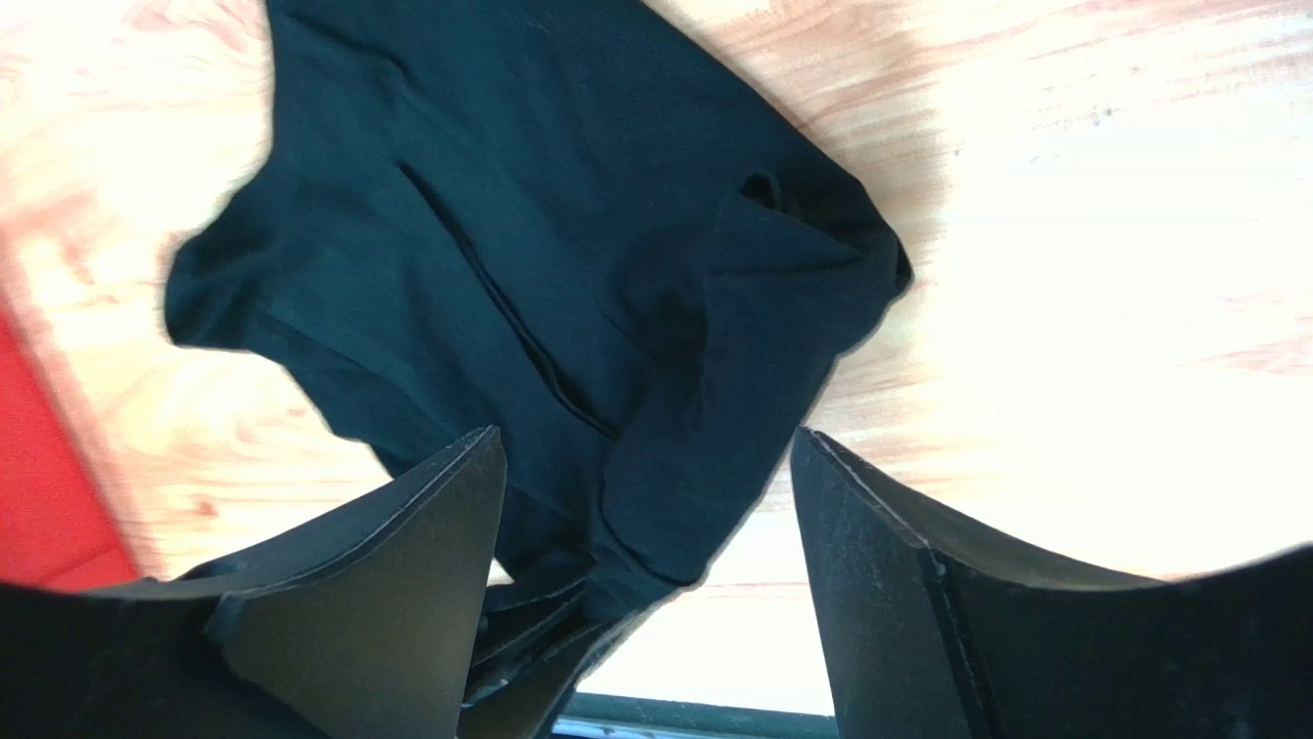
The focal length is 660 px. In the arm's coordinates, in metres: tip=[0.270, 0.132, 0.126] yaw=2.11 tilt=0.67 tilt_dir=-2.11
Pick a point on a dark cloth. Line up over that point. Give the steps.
Dark cloth: pixel (540, 244)
Going straight down, the gripper lands at: (731, 352)
Gap right in the picture ≈ -0.089 m
Gap up in the picture ≈ 0.028 m
Picture right, in the arm's axes = (cos(yaw), sin(yaw)) = (cos(2.11), sin(2.11)) = (-0.513, 0.858)
Picture up, in the arm's axes = (-sin(yaw), cos(yaw)) = (-0.858, -0.513)
Move = gap right × picture right + gap up × picture up = -0.089 × (-0.513, 0.858) + 0.028 × (-0.858, -0.513) = (0.022, -0.091) m
New position = tip + move = (0.270, 0.132) + (0.022, -0.091) = (0.292, 0.041) m
Distance to move = √(0.022² + (-0.091)²) = 0.094 m
Lined up before moving (within 0.02 m)? 0.094 ≥ 0.02, so no
